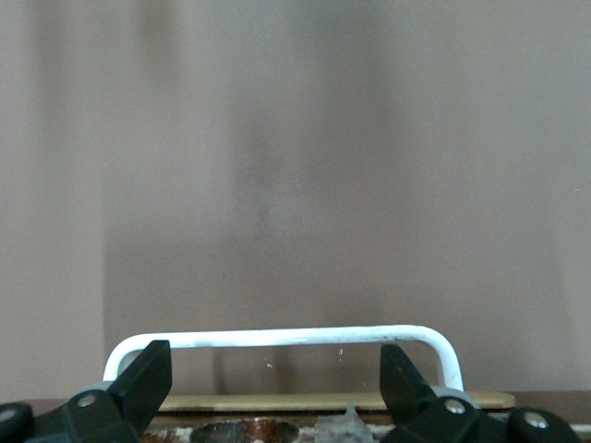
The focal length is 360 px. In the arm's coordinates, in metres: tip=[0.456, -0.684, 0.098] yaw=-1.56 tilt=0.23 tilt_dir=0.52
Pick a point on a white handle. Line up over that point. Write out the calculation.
White handle: pixel (392, 332)
Where the gripper would land: (301, 323)
Gap right in the image ≈ 0.057 m
Gap up in the image ≈ 0.005 m (as if seen from straight overhead; perspective puts the point's pixel below the landing spot)
Image right, in the arm's axes = (cos(yaw), sin(yaw)) = (cos(-1.56), sin(-1.56)) = (0.011, -1.000)
Image up, in the arm's axes = (-sin(yaw), cos(yaw)) = (1.000, 0.011)
Move = gap right × image right + gap up × image up = 0.057 × (0.011, -1.000) + 0.005 × (1.000, 0.011) = (0.006, -0.057) m
Target = tip + move = (0.456, -0.684) + (0.006, -0.057) = (0.462, -0.741) m
Length of the move = √(0.006² + (-0.057)²) = 0.057 m
Already lined up (within 0.02 m)? 0.057 ≥ 0.02, so no
